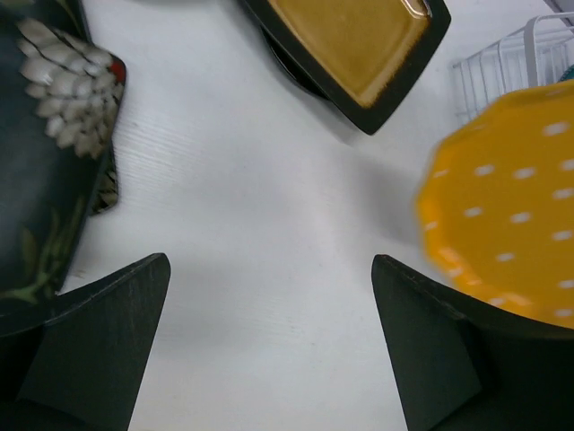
> If something struck the dark floral plate seen at x=45, y=153 on its right as seen in the photo, would the dark floral plate seen at x=45, y=153 move toward the edge or the middle of the frame?
The edge.
> If air were blown at the yellow plate seen at x=511, y=206 from the photo's middle outward, which way would the yellow plate seen at x=511, y=206 be pushed, right or left?
Right.
> Tapping the dark floral plate seen at x=45, y=153 on its right edge sends it which way, away from the centre or toward the centre of the image?
Away from the centre.
